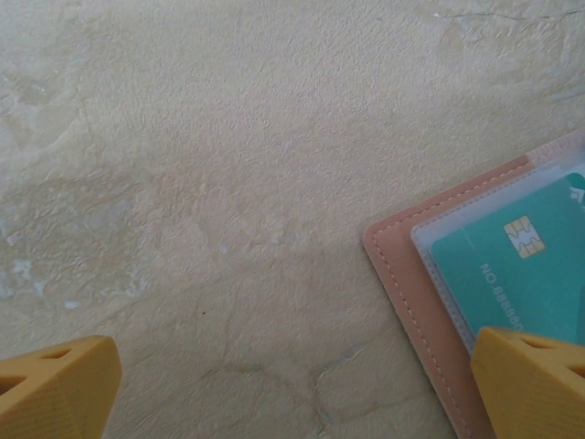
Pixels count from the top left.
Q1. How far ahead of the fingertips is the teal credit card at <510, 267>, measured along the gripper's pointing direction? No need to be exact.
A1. Approx. 2 cm.

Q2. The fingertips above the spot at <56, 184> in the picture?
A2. No.

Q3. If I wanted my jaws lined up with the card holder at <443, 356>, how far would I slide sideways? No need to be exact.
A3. It comes to 5 cm right.

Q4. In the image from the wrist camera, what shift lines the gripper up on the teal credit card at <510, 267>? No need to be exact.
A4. Correction is 6 cm right and 1 cm up.

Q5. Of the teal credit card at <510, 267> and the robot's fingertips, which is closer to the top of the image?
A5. The teal credit card at <510, 267> is nearer the top of the image than the robot's fingertips.

